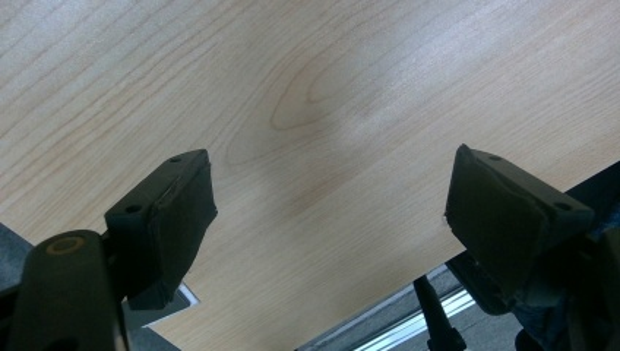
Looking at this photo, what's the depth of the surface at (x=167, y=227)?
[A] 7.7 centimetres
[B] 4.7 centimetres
A

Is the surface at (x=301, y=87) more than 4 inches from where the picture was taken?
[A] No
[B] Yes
B

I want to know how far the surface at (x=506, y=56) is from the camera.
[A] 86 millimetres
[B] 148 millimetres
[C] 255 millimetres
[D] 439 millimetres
B

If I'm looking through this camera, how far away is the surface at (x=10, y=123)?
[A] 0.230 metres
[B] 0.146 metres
B

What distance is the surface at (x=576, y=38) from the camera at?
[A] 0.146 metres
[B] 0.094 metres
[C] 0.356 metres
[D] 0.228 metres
A

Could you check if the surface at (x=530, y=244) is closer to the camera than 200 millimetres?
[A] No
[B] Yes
B

